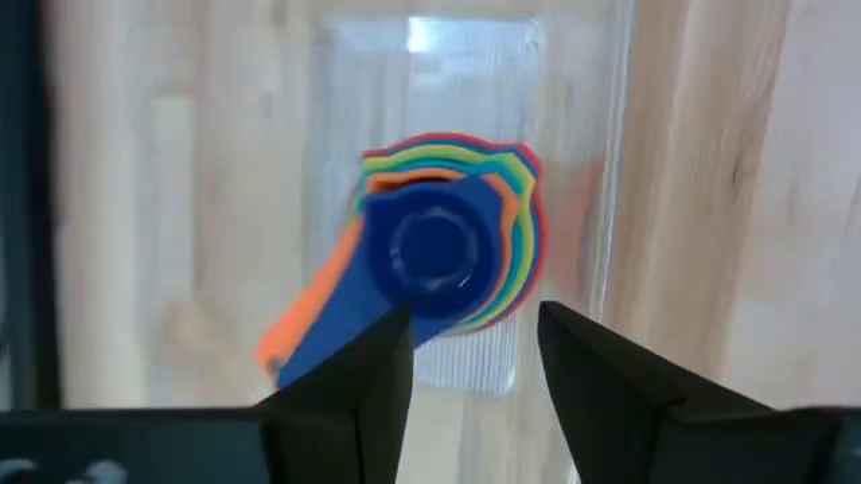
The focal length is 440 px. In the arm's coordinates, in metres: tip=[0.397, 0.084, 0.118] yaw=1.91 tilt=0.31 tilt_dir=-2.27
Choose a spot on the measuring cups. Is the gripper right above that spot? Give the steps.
Measuring cups: pixel (515, 249)
Spot straight below the gripper: (484, 288)
Error right in the image ~ 0.011 m
Error up in the image ~ 0.014 m
Image right, in the arm's axes = (cos(yaw), sin(yaw)) = (cos(1.91), sin(1.91)) = (-0.333, 0.943)
Image up, in the arm's axes = (-sin(yaw), cos(yaw)) = (-0.943, -0.333)
Move = error right * image right + error up * image up = 0.011 * (-0.333, 0.943) + 0.014 * (-0.943, -0.333) = (-0.017, 0.006) m
Target = tip + move = (0.397, 0.084) + (-0.017, 0.006) = (0.380, 0.090) m
Length of the move = sqrt((-0.017)**2 + 0.006**2) = 0.018 m
Lined up (within 0.02 m)? 0.018 < 0.02, so yes
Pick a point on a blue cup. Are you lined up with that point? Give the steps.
Blue cup: pixel (433, 249)
Spot straight below the gripper: (484, 288)
Error right in the image ~ -0.018 m
Error up in the image ~ 0.014 m
Image right, in the arm's axes = (cos(yaw), sin(yaw)) = (cos(1.91), sin(1.91)) = (-0.333, 0.943)
Image up, in the arm's axes = (-sin(yaw), cos(yaw)) = (-0.943, -0.333)
Move = error right * image right + error up * image up = -0.018 * (-0.333, 0.943) + 0.014 * (-0.943, -0.333) = (-0.007, -0.022) m
Target = tip + move = (0.397, 0.084) + (-0.007, -0.022) = (0.390, 0.062) m
Length of the move = sqrt((-0.007)**2 + (-0.022)**2) = 0.023 m
Lined up (within 0.02 m)? 0.023 >= 0.02, so no
